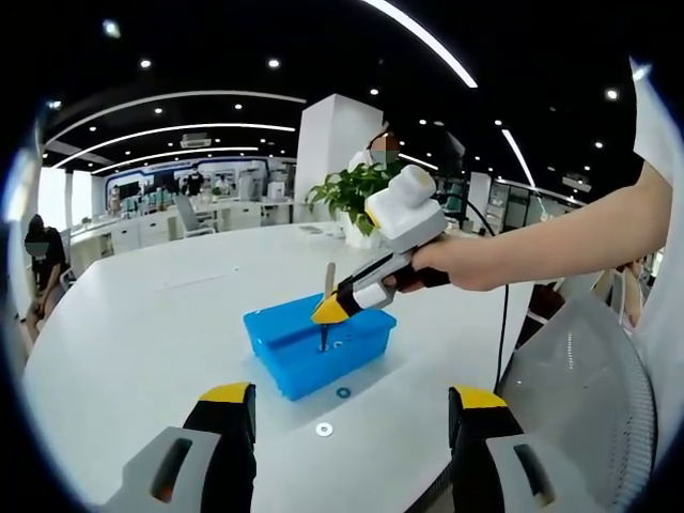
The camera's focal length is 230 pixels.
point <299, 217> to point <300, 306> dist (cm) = 340.3
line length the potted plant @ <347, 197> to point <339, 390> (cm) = 61.5
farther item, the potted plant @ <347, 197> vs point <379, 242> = point <379, 242>
